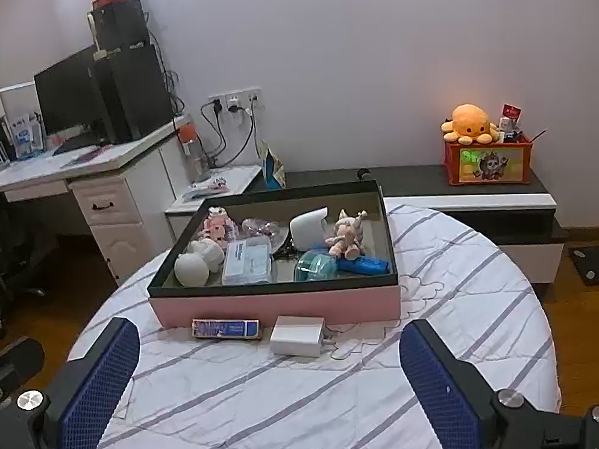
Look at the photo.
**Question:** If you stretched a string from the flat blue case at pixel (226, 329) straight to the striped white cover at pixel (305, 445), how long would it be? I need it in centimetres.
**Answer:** Approx. 16.3 centimeters.

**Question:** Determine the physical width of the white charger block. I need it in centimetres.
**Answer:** Approx. 5.2 centimeters.

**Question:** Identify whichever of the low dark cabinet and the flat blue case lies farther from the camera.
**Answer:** The low dark cabinet.

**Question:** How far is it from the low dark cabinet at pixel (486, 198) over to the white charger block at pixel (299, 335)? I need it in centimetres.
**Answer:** Approx. 104.6 centimeters.

